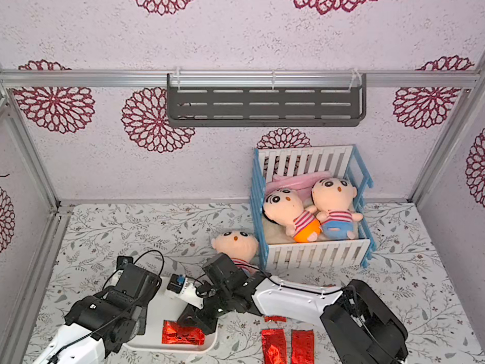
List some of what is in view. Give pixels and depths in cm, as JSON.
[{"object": "pink pillow in crib", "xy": [301, 183], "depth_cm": 113.6}, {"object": "plush doll blue pants crib", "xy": [335, 196], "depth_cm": 102.7}, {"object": "plush doll orange pants", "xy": [282, 206], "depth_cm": 104.1}]
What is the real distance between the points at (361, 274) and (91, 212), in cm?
84.1
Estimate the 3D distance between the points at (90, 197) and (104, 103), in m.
0.361
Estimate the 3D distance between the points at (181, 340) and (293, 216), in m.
0.440
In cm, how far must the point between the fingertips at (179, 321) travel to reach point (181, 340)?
4.4
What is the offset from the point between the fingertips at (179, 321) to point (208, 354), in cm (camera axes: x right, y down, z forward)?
7.1, 7.6, -1.2
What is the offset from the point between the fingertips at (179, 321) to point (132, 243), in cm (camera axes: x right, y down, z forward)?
-16.2, -18.3, 22.1
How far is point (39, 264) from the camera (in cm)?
112.4
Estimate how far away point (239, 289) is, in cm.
75.0
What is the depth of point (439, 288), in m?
1.036
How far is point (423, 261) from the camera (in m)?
1.095
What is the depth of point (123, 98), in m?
1.008
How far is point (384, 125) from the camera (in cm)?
109.1
